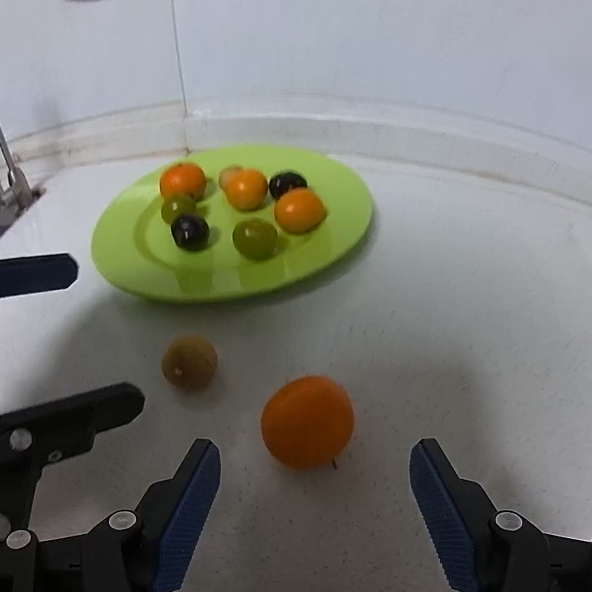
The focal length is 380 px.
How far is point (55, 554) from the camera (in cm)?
6.0
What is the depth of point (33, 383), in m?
0.192
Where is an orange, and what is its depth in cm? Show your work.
Position in the image: (307, 422)
Edge pixels: (261, 433), (354, 411)
Size in the image = √((354 - 261)² + (433 - 411)²) = 96 px
Actual size ≈ 3.9 cm
Distance = focal length · actual size / size in the image = 380 · 3.9 / 96 = 15.4 cm
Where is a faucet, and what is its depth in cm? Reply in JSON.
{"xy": [17, 187], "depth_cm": 34.2}
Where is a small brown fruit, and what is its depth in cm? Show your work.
Position in the image: (189, 361)
Edge pixels: (176, 388), (205, 338)
Size in the image = √((205 - 176)² + (388 - 338)²) = 58 px
Actual size ≈ 2.9 cm
Distance = focal length · actual size / size in the image = 380 · 2.9 / 58 = 19.0 cm
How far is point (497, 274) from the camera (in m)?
0.254
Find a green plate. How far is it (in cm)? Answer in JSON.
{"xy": [347, 227], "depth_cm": 25.5}
